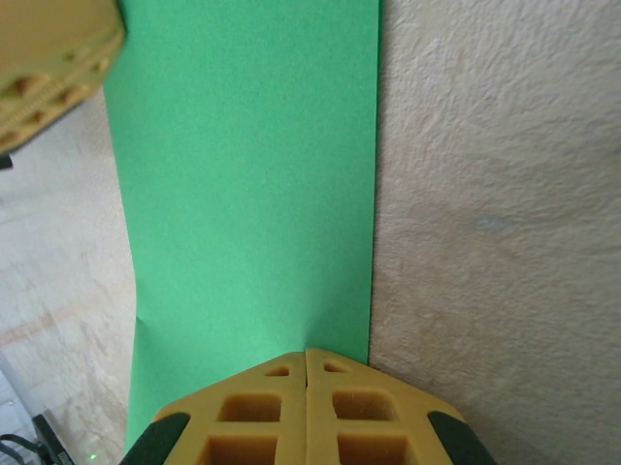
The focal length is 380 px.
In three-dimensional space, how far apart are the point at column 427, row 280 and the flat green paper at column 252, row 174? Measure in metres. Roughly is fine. roughly 0.04 m
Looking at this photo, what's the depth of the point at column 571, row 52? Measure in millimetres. roughly 43 mm
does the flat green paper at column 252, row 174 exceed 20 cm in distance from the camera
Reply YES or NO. NO
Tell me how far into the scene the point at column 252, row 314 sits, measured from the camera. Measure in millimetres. roughly 97 mm
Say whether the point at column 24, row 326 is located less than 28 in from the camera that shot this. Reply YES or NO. YES
